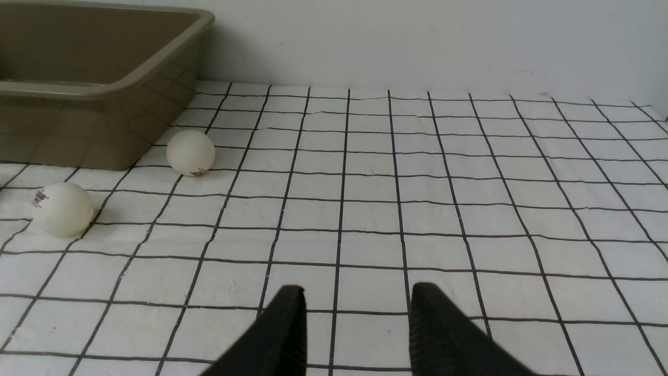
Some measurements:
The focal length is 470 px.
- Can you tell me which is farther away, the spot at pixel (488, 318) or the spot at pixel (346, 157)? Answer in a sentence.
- The farther one is the spot at pixel (346, 157).
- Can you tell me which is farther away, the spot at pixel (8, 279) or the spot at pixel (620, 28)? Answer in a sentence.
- The farther one is the spot at pixel (620, 28).
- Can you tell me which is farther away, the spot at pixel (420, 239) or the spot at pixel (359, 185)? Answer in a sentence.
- The farther one is the spot at pixel (359, 185).
